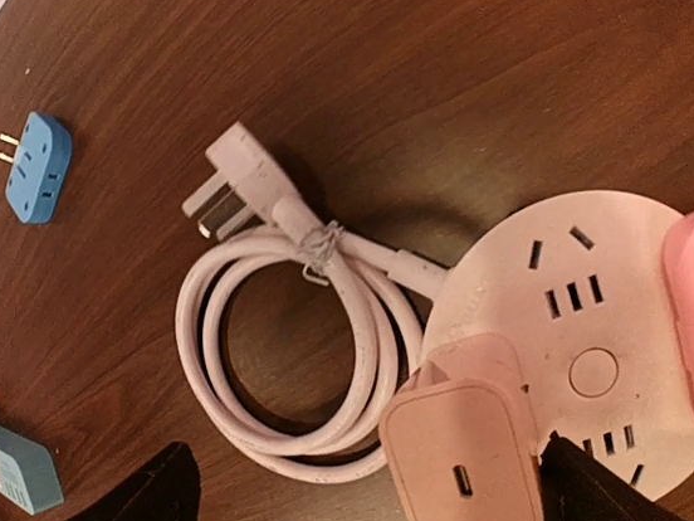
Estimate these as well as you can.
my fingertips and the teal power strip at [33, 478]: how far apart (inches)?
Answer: About 11.6 inches.
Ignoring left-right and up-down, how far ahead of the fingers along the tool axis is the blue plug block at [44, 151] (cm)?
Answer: 15.0 centimetres ahead.
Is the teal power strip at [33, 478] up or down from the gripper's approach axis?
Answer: Shift down.
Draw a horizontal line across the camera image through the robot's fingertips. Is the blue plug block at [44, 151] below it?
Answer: No.
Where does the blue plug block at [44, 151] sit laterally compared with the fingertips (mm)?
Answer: Probably 197 millimetres to the left.
